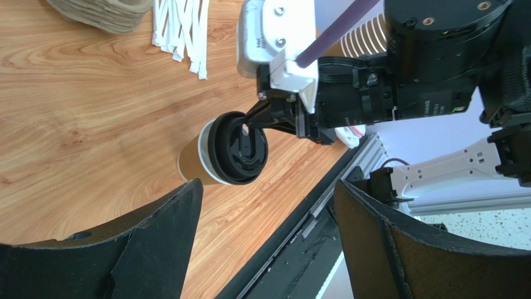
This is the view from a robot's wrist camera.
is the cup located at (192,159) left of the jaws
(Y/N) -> Y
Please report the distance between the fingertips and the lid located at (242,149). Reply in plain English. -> Around 16.3 centimetres to the lid located at (242,149).
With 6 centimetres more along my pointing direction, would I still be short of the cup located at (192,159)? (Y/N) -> Y
